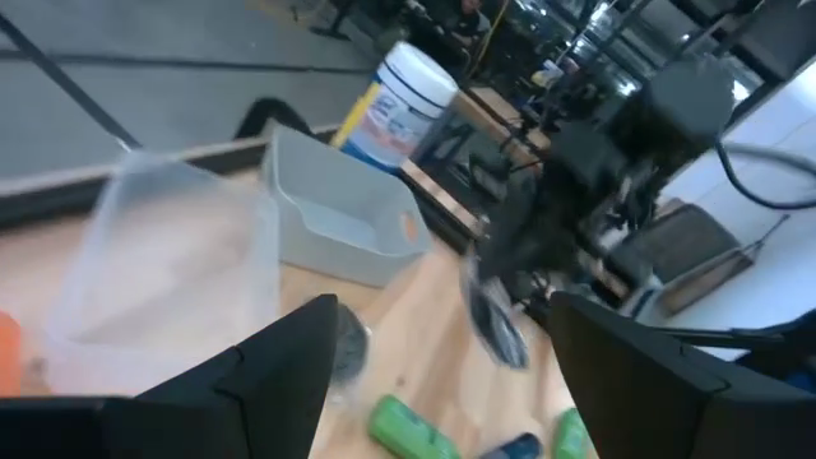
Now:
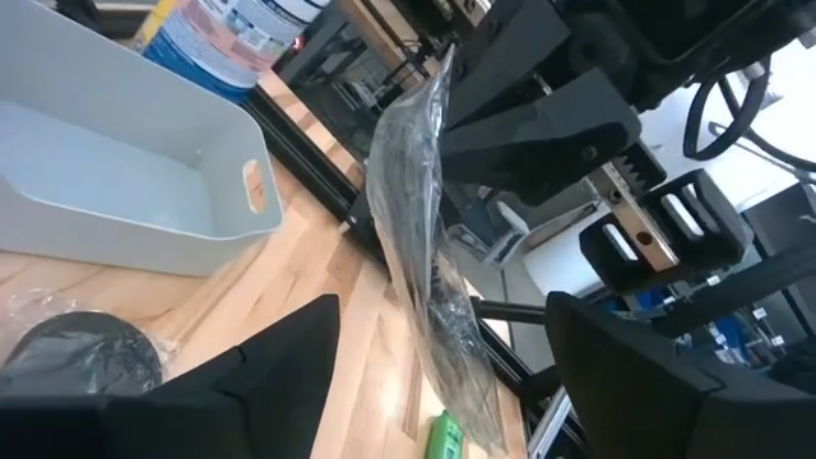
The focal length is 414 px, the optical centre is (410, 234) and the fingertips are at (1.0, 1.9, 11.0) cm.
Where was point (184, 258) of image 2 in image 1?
[370, 270]
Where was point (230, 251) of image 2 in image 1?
[396, 268]
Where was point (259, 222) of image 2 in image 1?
[413, 247]
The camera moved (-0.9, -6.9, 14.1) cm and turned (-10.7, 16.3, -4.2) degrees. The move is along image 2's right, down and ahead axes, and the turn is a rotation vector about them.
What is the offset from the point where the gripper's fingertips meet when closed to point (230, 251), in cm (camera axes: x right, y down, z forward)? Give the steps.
Same point in image 1: (396, 268)
Lens distortion: small
With the camera's turn undone = (396, 268) rotated by (10.7, -16.3, 4.2) degrees = (273, 184)
Disparity in y = 184 - 251 = -67 px
Pixels from centre = 184 - 234 = -50 px
Depth = (focal length * move down - pixels from centre * move ahead) / disparity = (414 * (-6.9) - (-50) * 14.1) / (-67) = (-2856.6 - (-705)) / (-67) = -2151.6 / (-67) = 32.1 cm
Right of the camera = (x - centre x) * depth / focal length = (230 - 410) * 32.1 / 414 = -14.0 cm
Down from the camera = (y - centre y) * depth / focal length = (251 - 234) * 32.1 / 414 = 1.3 cm
Offset = (right, down, depth) - fingertips = (-14.0, 1.3, 32.1) - (1.0, 1.9, 11.0) = (-15.0, -0.6, 21.1) cm
Would closing now pinch that exact spot? no
